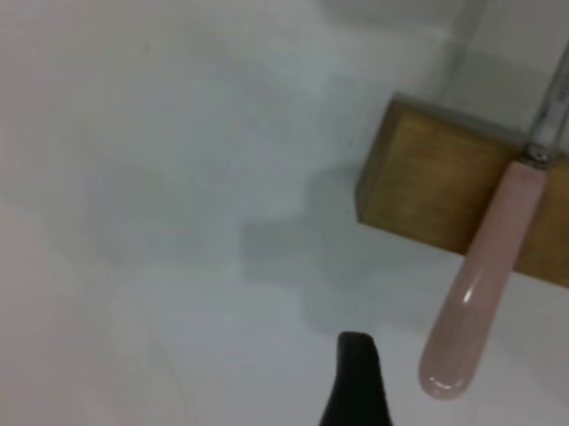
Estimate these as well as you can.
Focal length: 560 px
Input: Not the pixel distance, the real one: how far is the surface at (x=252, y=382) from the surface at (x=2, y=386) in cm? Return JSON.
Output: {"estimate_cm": 9.4}
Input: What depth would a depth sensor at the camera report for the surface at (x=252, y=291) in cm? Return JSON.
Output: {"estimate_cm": 18.8}
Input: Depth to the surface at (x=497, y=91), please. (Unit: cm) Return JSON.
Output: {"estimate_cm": 16.3}
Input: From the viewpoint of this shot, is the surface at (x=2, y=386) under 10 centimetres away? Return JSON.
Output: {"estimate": false}
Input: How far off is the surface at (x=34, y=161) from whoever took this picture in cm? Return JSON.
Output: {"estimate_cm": 18.0}
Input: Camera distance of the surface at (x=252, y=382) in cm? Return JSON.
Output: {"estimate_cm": 19.8}
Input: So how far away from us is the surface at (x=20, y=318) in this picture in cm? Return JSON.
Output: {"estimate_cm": 19.7}
